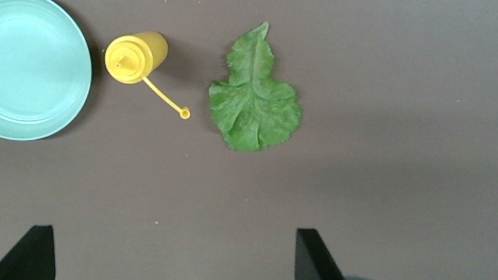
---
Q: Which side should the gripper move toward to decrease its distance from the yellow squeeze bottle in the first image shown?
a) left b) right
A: a)
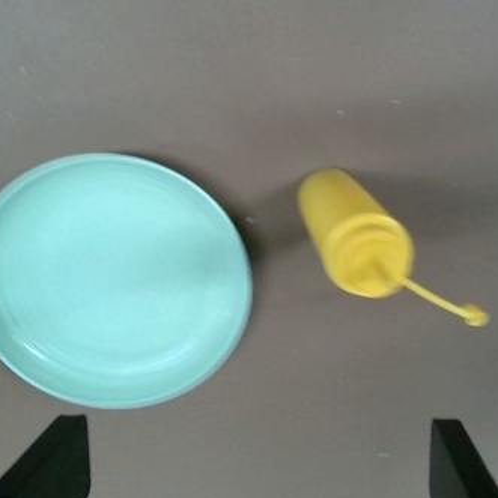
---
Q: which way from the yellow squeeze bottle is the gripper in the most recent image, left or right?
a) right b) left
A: b)
